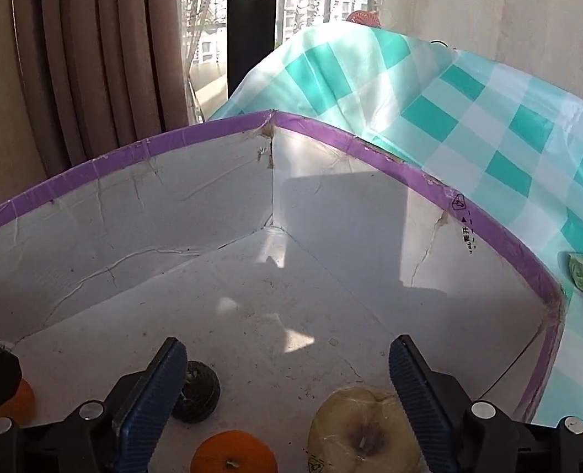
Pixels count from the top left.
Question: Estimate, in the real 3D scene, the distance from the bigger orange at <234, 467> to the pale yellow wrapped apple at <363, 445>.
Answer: It comes to 6.6 centimeters.

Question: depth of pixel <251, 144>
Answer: Roughly 26.3 centimeters.

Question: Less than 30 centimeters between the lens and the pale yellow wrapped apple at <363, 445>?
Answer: Yes

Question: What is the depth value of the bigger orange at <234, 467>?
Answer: 13.4 centimeters from the camera.

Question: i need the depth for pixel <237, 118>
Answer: 24.7 centimeters.

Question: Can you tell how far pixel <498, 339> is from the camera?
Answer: Its depth is about 15.7 centimeters.

